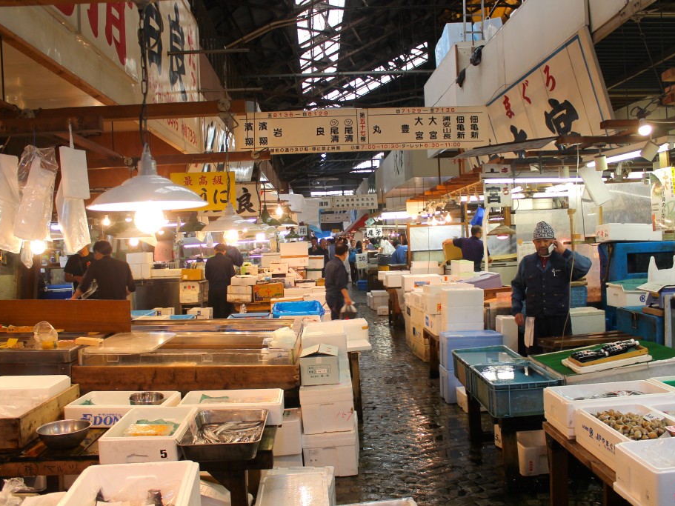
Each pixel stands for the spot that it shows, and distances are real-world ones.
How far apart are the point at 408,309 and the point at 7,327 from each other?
23.4 feet

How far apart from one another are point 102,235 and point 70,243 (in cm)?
1095

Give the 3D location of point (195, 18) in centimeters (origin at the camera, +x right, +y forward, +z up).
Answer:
(-257, 906, 424)

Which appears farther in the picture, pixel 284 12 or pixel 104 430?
pixel 284 12

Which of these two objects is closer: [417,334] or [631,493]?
[631,493]

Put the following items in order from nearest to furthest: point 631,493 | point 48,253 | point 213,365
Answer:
point 631,493, point 213,365, point 48,253

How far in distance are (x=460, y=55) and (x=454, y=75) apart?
1.37 ft

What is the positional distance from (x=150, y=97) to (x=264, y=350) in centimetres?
349

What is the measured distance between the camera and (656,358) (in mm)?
4271

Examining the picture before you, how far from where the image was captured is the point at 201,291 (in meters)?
11.8

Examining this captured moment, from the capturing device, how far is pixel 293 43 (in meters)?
14.1

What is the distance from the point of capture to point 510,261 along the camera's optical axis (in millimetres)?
12760

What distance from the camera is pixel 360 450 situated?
5366 mm

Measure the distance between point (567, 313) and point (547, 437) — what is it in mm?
2921

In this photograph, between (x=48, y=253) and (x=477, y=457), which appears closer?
(x=477, y=457)

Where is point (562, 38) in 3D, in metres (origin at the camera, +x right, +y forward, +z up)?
(2.89, 6.31, 2.75)

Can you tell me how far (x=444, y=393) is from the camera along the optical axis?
672 centimetres

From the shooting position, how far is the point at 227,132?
4.61 m

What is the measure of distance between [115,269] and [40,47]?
4.63 metres

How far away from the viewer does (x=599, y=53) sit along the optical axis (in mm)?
6146

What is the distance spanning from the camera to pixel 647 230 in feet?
26.9

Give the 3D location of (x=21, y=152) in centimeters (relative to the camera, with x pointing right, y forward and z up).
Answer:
(-291, 465, 92)

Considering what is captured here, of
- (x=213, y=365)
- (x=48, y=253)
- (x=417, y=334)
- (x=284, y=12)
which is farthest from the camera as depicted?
(x=48, y=253)
